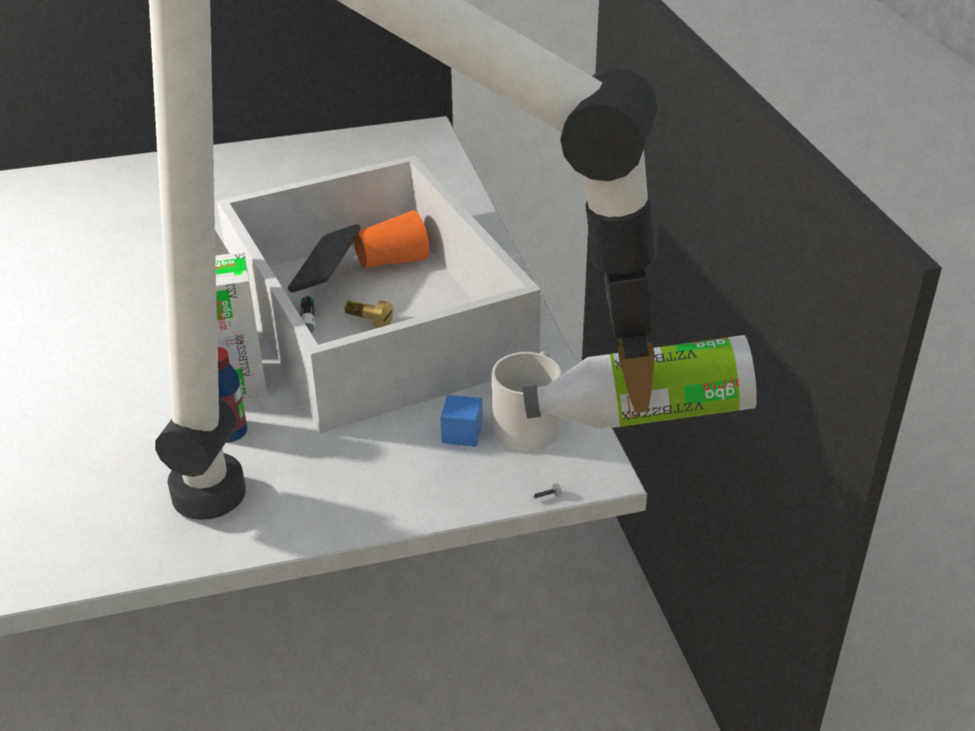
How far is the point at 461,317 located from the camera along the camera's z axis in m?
1.431

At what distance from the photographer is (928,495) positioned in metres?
2.555

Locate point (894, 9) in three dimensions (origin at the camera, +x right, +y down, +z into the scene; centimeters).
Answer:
(165.1, -144.4, 478.3)

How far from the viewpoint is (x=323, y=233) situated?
1.739m

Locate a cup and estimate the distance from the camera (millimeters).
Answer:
[393, 241], 1678 millimeters

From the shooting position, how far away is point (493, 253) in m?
1.535

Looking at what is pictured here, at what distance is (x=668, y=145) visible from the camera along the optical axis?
1882 mm

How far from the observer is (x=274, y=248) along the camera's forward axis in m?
1.716

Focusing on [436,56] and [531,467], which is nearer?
[436,56]

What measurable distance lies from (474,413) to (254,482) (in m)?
0.267

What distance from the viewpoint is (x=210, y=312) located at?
1172 mm

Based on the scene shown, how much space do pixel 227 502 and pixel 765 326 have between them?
777 mm

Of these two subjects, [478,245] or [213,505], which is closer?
[213,505]

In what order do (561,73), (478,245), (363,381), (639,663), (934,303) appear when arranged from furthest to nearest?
(934,303) > (639,663) > (478,245) > (363,381) > (561,73)

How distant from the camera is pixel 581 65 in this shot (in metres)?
4.401

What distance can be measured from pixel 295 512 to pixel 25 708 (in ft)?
3.683

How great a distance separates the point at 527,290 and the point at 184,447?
46.2cm

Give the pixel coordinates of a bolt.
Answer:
(552, 490)

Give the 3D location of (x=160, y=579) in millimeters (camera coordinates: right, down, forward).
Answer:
(-346, 226, 1248)
